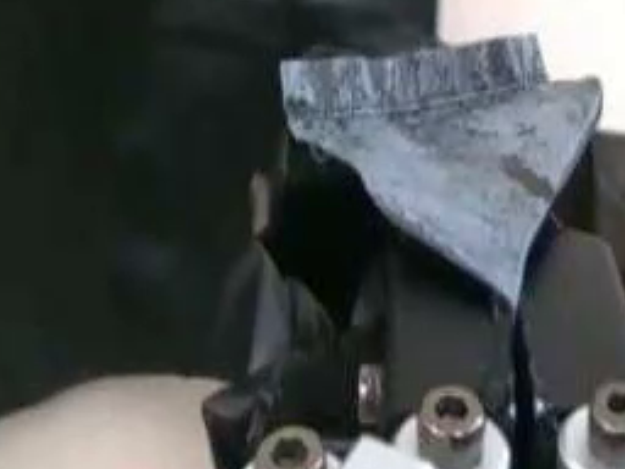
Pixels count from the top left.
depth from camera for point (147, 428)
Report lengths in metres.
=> 0.56 metres
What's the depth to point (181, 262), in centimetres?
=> 48 centimetres
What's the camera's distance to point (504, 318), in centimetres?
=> 11 centimetres
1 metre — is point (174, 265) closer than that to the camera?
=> Yes
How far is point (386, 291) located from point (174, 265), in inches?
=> 15 inches
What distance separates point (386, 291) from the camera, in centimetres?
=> 11 centimetres
